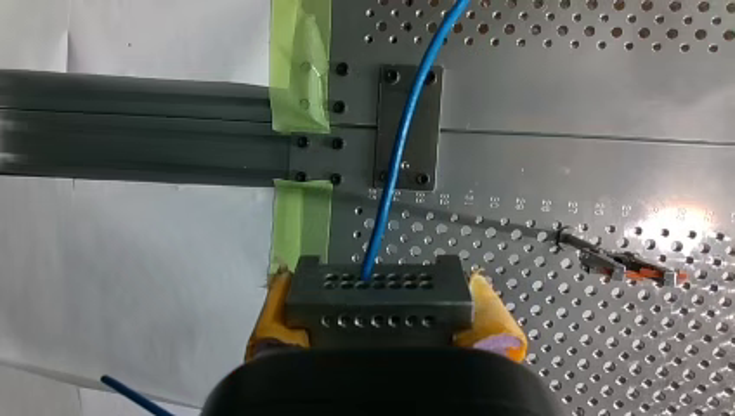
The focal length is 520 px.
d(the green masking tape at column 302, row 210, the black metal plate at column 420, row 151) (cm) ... 11.1
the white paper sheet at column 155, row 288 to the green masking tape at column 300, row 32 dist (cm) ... 25.9
